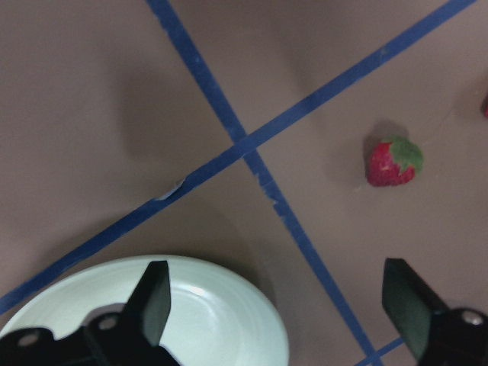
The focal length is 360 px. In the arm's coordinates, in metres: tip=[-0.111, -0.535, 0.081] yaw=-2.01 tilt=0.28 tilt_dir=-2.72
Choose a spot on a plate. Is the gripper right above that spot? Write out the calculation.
Plate: at (223, 323)
Where the gripper would land: (243, 196)
Offset right in the picture ≈ -0.019 m
Offset up in the picture ≈ -0.095 m
Picture right, in the arm's axes = (cos(yaw), sin(yaw)) = (cos(-2.01), sin(-2.01)) = (-0.425, -0.905)
Picture up, in the arm's axes = (-sin(yaw), cos(yaw)) = (0.905, -0.425)
Move = offset right * picture right + offset up * picture up = -0.019 * (-0.425, -0.905) + (-0.095) * (0.905, -0.425) = (-0.078, 0.058) m
New position = tip + move = (-0.111, -0.535) + (-0.078, 0.058) = (-0.189, -0.477) m
Distance to move = sqrt((-0.078)^2 + 0.058^2) = 0.097 m
Lined up (within 0.02 m)? 0.097 >= 0.02, so no
